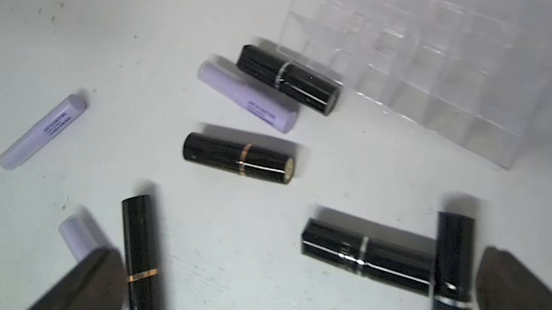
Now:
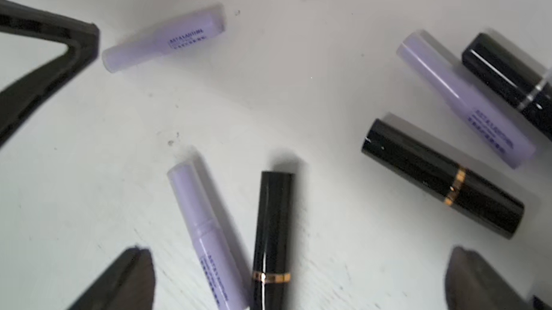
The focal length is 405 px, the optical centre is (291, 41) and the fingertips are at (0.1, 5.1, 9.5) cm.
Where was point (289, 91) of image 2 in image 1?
[137, 135]
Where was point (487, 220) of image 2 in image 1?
[269, 176]
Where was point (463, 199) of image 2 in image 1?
[249, 168]
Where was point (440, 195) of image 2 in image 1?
[237, 171]
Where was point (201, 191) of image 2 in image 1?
[87, 234]
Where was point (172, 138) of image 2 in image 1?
[64, 203]
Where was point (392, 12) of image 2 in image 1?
[194, 49]
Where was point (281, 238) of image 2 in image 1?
[142, 244]
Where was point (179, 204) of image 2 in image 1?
[70, 250]
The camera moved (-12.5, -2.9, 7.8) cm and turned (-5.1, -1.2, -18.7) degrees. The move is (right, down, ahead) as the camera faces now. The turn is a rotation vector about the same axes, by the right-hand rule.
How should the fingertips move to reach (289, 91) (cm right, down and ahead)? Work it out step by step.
In image 1: (137, 135)
Lens distortion: small
Corrected for the turn = (137, 135) rotated by (5.1, 1.2, 18.7) degrees = (132, 46)
Parallax in x = 132 - 289 = -157 px
Pixels from centre = 132 - 291 = -159 px
Depth = (focal length * move right - pixels from centre * move ahead) / parallax = (405 * (-12.5) - (-159) * 7.8) / (-157) = (-5062.5 - (-1240.2)) / (-157) = -3822.3 / (-157) = 24.3 cm
Right of the camera ≈ -0.1 cm
Down from the camera ≈ 2.8 cm
From the fingertips = (right, down, depth) - fingertips = (-0.1, 2.8, 24.3) - (0.1, 5.1, 9.5) = (-0.2, -2.3, 14.8) cm
Between the fingers? no
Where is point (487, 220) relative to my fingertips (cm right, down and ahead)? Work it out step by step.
In image 1: (269, 176)
Lens distortion: small
Corrected for the turn = (269, 176) rotated by (5.1, 1.2, 18.7) degrees = (242, 125)
Parallax in x = 242 - 487 = -245 px
Pixels from centre = 242 - 291 = -49 px
Depth = (focal length * move right - pixels from centre * move ahead) / parallax = (405 * (-12.5) - (-49) * 7.8) / (-245) = (-5062.5 - (-382.2)) / (-245) = -4680.3 / (-245) = 19.1 cm
Right of the camera ≈ 9.2 cm
Down from the camera ≈ 7.9 cm
From the fingertips = (right, down, depth) - fingertips = (9.2, 7.9, 19.1) - (0.1, 5.1, 9.5) = (9.1, 2.8, 9.6) cm
Between the fingers? no
